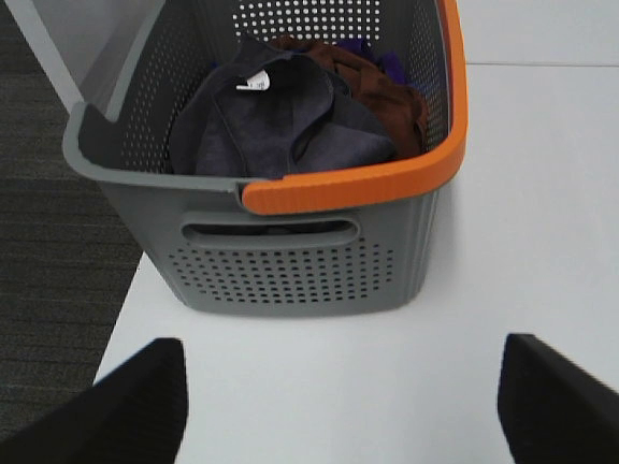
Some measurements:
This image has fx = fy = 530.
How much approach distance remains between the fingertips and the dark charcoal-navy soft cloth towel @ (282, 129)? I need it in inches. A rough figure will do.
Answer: 17 inches
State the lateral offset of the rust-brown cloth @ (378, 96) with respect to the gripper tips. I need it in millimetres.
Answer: 43 millimetres right
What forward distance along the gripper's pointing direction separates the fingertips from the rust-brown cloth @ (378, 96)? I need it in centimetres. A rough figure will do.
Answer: 44 centimetres
